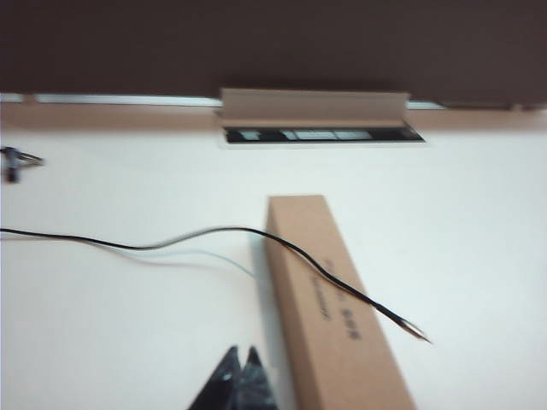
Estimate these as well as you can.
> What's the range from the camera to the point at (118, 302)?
~382 mm
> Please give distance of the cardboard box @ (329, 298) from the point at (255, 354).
~89 mm
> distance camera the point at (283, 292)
~368 mm
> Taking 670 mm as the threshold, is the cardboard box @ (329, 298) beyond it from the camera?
no
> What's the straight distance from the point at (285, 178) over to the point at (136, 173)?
~215 mm
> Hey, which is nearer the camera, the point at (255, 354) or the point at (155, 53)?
the point at (255, 354)
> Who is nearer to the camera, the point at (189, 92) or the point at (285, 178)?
the point at (285, 178)
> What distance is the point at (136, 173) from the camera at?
~553 mm
